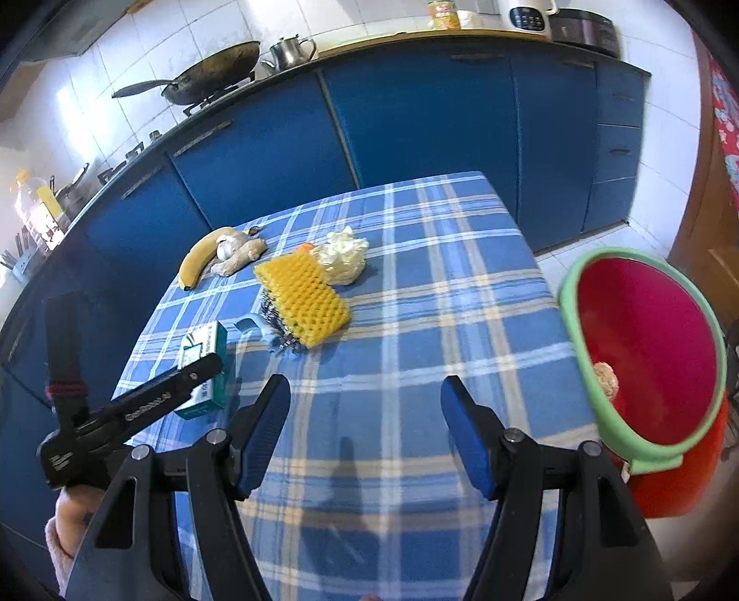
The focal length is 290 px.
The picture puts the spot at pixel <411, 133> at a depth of 56 cm.
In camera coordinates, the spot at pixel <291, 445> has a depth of 19 cm.
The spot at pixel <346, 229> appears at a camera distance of 30 cm.
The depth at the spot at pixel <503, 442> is 7 cm.
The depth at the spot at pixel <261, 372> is 24 cm.
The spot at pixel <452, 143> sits 59 cm from the camera.
